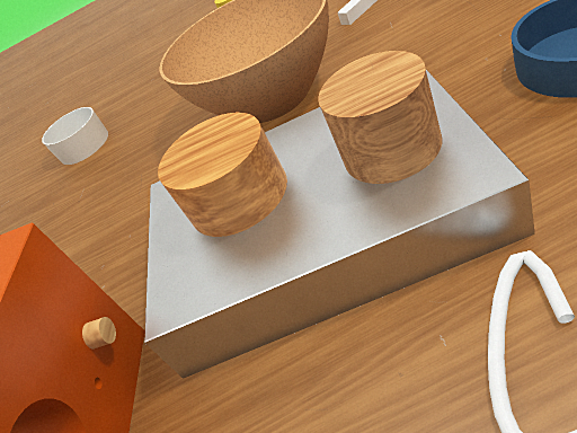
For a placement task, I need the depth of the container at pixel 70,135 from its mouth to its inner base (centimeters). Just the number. 2.1
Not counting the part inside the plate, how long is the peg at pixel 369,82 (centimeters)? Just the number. 3.8
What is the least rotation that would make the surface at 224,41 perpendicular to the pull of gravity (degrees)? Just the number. 64
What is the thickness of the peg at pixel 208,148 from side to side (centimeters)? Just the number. 5.5
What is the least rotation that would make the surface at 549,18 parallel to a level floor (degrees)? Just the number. 89
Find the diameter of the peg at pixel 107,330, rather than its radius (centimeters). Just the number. 1.2
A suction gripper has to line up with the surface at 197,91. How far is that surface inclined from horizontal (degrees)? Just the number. 78
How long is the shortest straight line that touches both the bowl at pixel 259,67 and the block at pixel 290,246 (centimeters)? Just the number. 3.8
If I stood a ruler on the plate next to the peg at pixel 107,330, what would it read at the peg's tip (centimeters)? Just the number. 0.9
